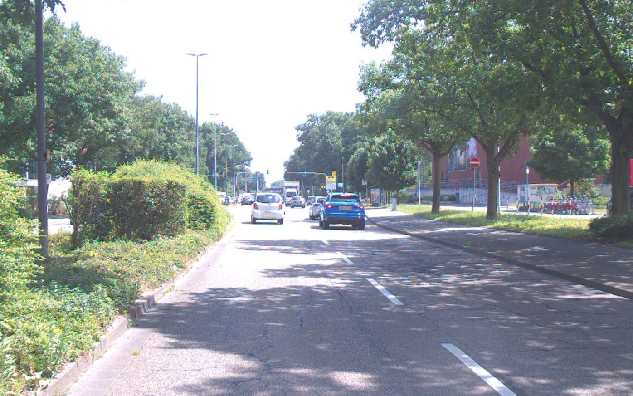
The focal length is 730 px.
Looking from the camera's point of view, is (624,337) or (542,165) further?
(542,165)

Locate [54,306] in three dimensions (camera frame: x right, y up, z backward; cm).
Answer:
(-240, -94, -660)

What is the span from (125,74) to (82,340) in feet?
187

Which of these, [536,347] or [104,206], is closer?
[536,347]

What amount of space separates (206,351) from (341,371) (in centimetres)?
147

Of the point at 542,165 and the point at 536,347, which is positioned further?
the point at 542,165

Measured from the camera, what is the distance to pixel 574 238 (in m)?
20.4

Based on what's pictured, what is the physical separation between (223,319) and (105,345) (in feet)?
7.05

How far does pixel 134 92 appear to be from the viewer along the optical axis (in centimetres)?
6690

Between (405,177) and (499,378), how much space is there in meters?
72.0

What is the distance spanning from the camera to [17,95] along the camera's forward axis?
44843 millimetres

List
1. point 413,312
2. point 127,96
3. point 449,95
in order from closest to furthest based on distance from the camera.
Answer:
point 413,312
point 449,95
point 127,96

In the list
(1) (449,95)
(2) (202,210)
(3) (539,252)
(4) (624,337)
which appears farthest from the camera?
(1) (449,95)

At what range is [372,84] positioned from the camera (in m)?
42.4

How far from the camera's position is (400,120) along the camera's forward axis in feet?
135

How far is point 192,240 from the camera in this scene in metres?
17.2

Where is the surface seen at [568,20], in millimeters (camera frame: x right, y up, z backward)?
(6306, 4233, -18648)

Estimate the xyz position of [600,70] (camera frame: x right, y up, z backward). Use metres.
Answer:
(7.10, 3.04, -18.67)

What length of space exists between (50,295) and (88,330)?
0.65 metres

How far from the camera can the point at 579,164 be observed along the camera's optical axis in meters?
52.5

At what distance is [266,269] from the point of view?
1454 cm

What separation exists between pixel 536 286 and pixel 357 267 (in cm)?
408

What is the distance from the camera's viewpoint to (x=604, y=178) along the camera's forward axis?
2345 inches
